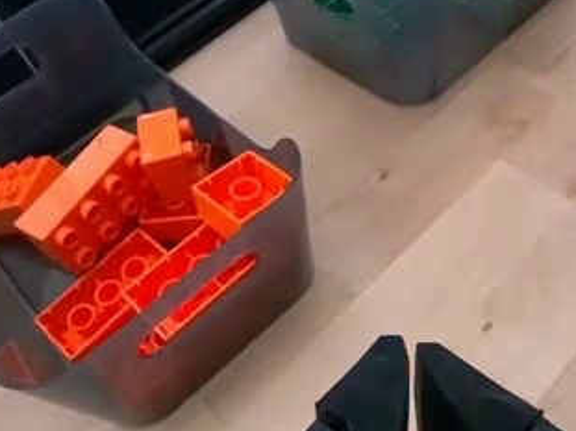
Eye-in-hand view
the orange-block bin located at 82,215 overall length (inches) = 2.3
required jaw opening for the orange-block bin located at 82,215 (inches) = 1.5
the orange-block bin located at 82,215 ↔ the small orange block located at 247,182 distance (inches) = 3.2
